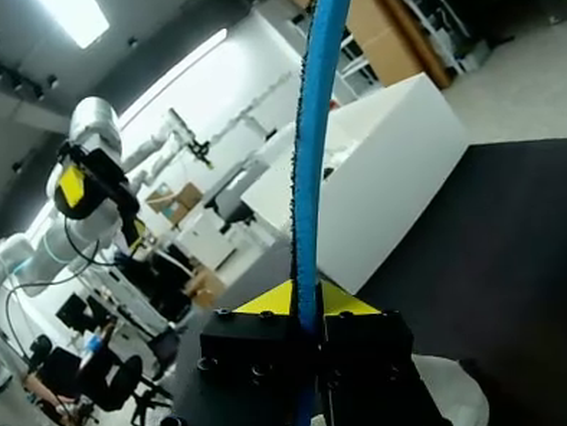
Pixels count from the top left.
How far away does the spot at pixel (238, 210) sit from the point where this was shot? Answer in m. A rough figure will do.
1.6
Compute the depth of the spot at pixel (209, 39) in camera coordinates. Answer in m. A rough figure will do.
4.1
Depth to the spot at pixel (405, 174), please. Answer in m. A rough figure will do.
0.4
From the camera, how far is the spot at pixel (213, 41)? Answer in m. A rough figure will do.
4.2
